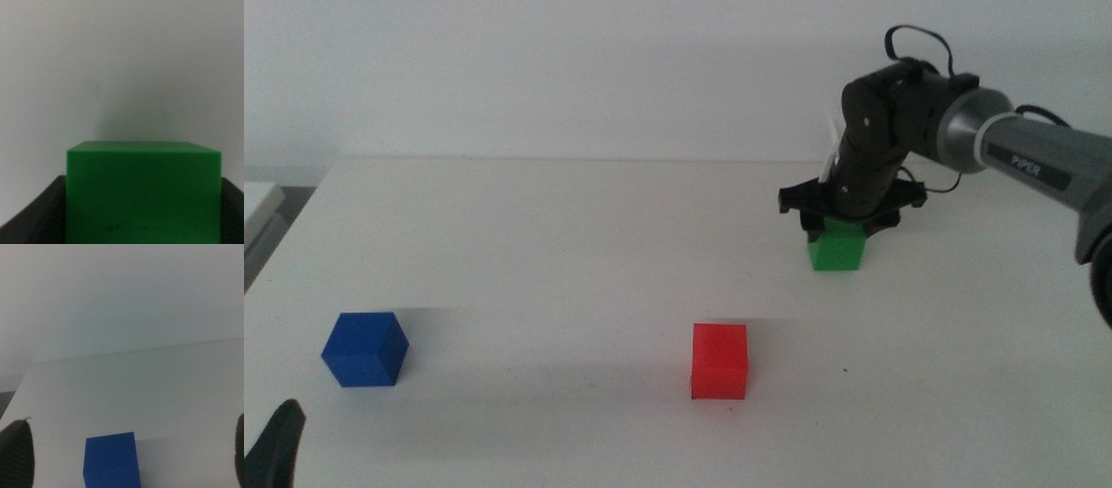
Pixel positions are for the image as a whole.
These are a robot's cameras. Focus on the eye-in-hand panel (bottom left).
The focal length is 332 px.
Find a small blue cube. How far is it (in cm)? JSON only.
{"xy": [112, 460], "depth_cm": 31.1}
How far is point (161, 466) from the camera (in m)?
0.368
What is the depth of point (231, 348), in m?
0.607
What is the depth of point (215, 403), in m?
0.461
